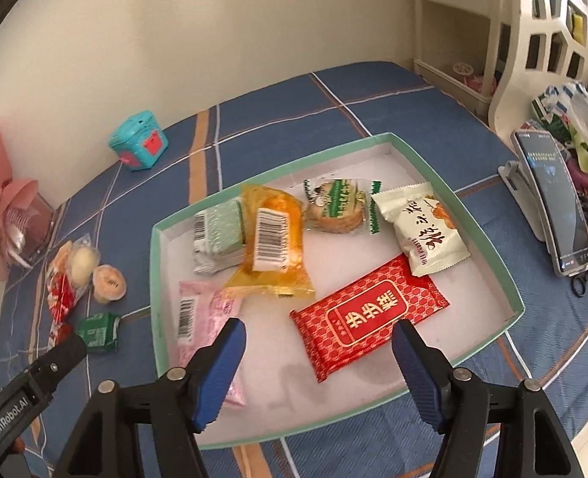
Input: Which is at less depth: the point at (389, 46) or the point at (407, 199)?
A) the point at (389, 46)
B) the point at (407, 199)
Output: B) the point at (407, 199)
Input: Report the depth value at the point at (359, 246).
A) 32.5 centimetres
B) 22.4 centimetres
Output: B) 22.4 centimetres
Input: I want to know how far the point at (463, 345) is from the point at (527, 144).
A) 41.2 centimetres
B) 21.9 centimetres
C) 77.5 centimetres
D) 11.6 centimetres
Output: B) 21.9 centimetres
